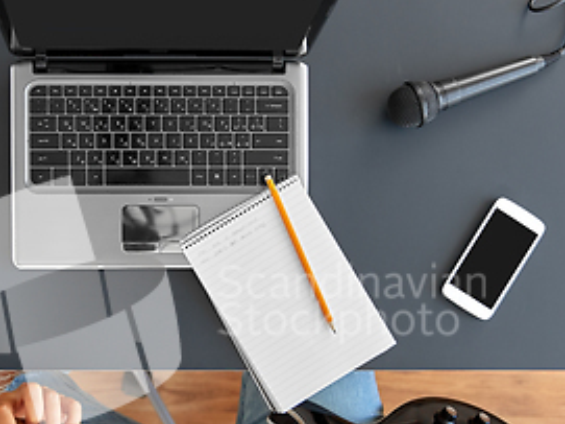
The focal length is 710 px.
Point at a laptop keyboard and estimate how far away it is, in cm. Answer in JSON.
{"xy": [159, 134], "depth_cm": 75.9}
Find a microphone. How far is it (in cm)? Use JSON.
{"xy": [455, 90], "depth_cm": 75.7}
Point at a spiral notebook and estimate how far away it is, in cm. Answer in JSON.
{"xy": [286, 295], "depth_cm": 75.9}
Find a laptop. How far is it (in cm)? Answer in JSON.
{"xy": [151, 107], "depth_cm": 75.7}
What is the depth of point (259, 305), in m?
0.759
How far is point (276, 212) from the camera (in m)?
0.764
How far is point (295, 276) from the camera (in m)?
0.762
